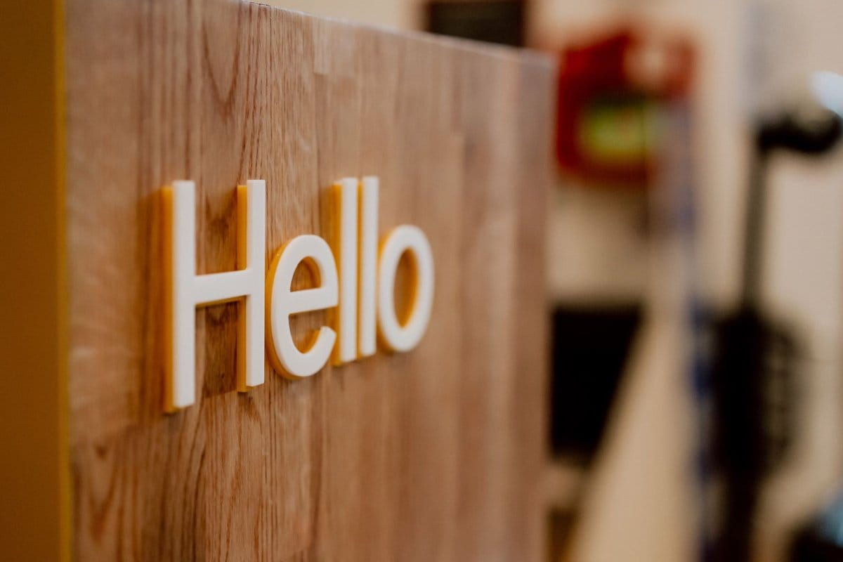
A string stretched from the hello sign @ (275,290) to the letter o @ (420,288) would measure 0.164 meters.
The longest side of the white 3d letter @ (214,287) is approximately 0.122 meters.
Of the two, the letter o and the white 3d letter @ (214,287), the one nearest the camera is the white 3d letter.
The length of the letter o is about 0.084 meters.
